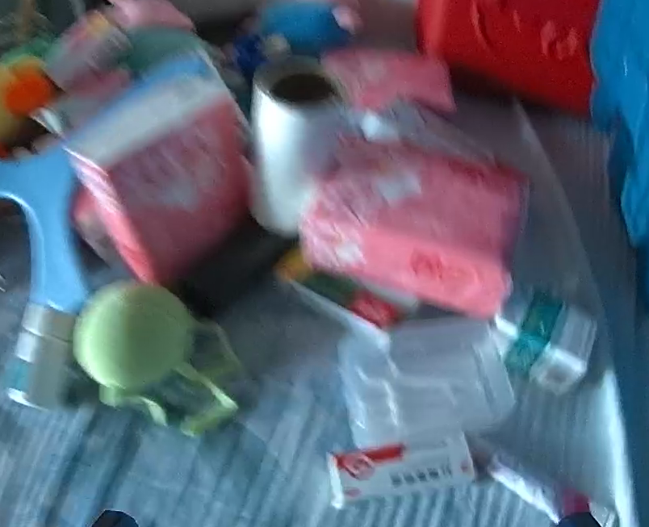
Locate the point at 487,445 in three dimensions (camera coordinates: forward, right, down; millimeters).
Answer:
(241, 87, 94)

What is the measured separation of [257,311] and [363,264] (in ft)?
0.276

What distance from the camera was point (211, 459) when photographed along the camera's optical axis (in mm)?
247

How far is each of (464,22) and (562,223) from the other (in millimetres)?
210

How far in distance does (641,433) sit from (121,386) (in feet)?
0.988

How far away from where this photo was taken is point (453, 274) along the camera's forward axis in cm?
24.9

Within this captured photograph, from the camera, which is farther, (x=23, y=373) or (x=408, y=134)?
(x=408, y=134)

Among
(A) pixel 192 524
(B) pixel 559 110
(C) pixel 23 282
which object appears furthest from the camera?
(B) pixel 559 110

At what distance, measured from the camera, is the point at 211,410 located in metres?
0.264

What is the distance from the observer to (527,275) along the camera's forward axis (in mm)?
317

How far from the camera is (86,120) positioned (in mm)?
368

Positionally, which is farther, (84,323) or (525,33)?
(525,33)

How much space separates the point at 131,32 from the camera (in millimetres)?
419

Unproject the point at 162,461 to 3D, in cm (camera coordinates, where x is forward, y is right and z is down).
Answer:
(24.7, -9.1, 10.5)

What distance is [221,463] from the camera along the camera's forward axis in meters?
0.245

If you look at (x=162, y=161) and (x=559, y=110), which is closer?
(x=162, y=161)

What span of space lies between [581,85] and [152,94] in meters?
0.394

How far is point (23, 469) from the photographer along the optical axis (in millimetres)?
242

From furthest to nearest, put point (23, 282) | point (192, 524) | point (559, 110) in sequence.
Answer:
point (559, 110)
point (23, 282)
point (192, 524)

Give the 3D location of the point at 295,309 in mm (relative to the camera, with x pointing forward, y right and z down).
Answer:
(306, -18, 28)

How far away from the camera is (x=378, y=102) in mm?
384

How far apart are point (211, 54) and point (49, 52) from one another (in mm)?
159

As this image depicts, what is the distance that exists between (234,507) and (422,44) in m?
0.439
